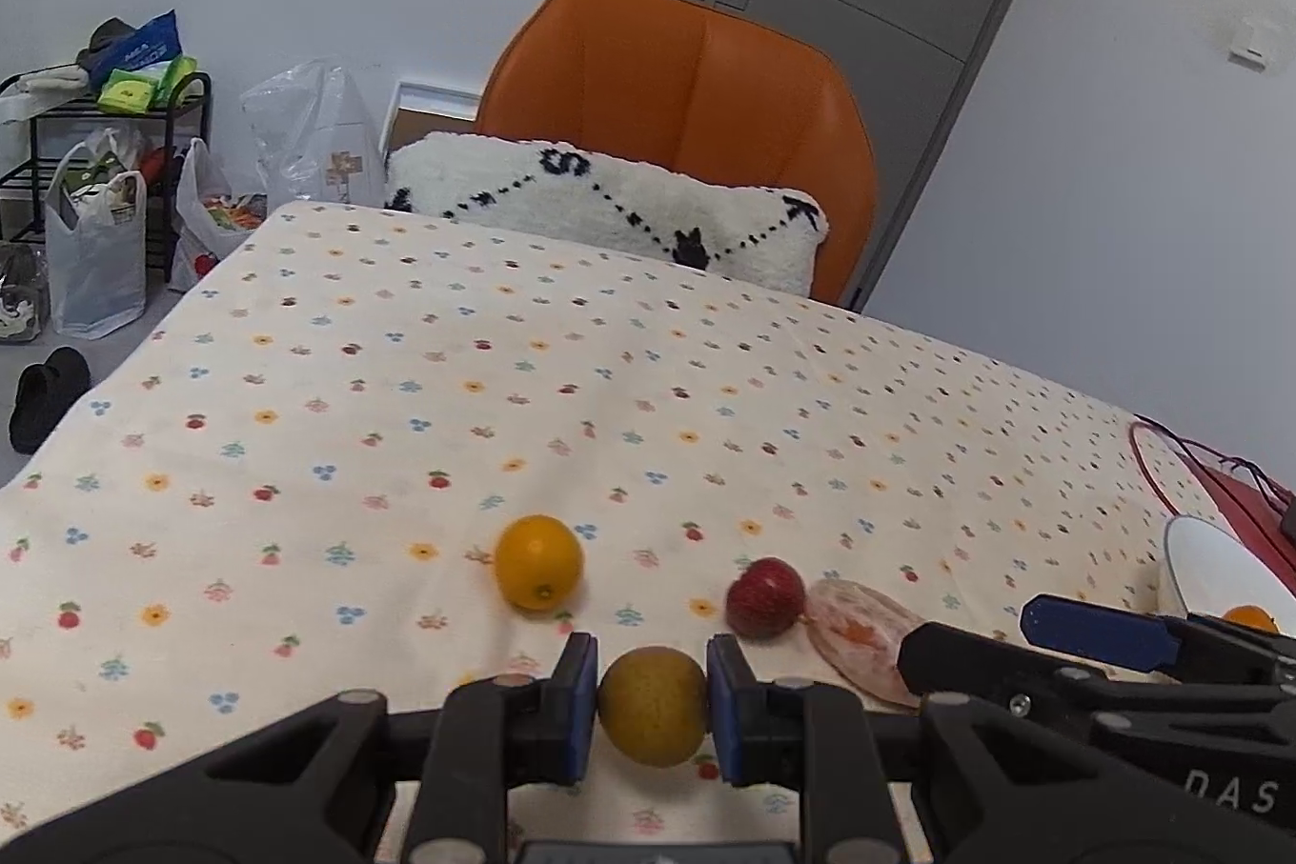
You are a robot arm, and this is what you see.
Q: If the red fruit at pixel (762, 605) is towed to the right on screen, is it being pulled toward the small orange fruit at pixel (540, 558)?
A: no
Q: Which way, right or left in the camera's view, would the red fruit at pixel (762, 605) move if kicked on the side turned toward the small orange fruit at pixel (540, 558)?
A: right
Q: For which would a laser rangefinder at the camera measure a longer light flight time: the red fruit at pixel (762, 605) or the yellow-green fruit at pixel (652, 700)?
A: the red fruit
